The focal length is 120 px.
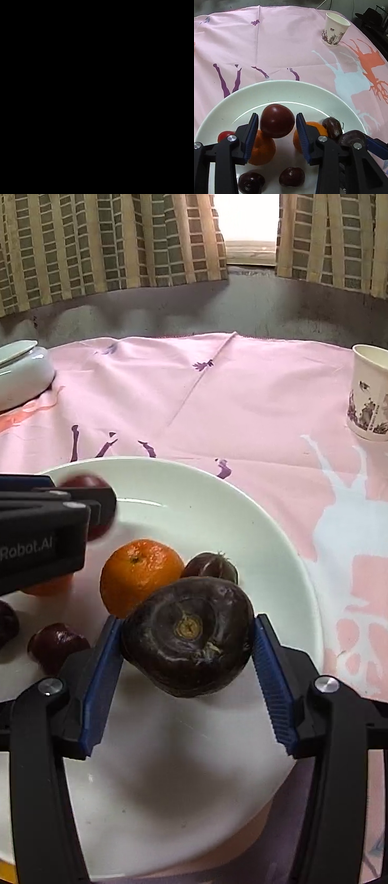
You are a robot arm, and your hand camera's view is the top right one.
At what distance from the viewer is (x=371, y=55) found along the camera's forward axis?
30.6cm

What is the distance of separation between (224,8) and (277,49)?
830 mm

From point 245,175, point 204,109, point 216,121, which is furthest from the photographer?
point 204,109

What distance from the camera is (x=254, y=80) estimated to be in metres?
0.21

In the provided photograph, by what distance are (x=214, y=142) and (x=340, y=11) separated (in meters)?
1.26

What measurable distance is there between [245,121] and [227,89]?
3.05 inches

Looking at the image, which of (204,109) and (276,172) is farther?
(204,109)

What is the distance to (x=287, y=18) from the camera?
1.158ft

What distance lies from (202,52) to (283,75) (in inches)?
8.58

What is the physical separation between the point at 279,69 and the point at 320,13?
37.8 centimetres

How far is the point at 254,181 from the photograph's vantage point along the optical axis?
0.11 meters

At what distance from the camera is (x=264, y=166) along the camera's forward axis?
0.14 metres

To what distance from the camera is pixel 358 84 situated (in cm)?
24.5

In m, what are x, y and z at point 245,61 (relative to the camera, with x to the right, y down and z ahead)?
(-0.096, -0.075, 0.238)

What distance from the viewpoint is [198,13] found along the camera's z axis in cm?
57.1

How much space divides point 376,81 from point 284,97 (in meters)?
0.25

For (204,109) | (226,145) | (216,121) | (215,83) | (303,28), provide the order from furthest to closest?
(303,28), (215,83), (204,109), (216,121), (226,145)

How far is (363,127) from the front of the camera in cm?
16.4

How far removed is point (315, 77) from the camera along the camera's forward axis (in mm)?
244

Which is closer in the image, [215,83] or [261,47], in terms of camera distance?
[215,83]

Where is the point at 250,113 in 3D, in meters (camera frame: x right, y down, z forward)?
(-0.059, 0.025, 0.171)

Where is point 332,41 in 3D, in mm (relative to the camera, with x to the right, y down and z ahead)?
(119, -148, 290)

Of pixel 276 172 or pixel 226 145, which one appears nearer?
pixel 226 145
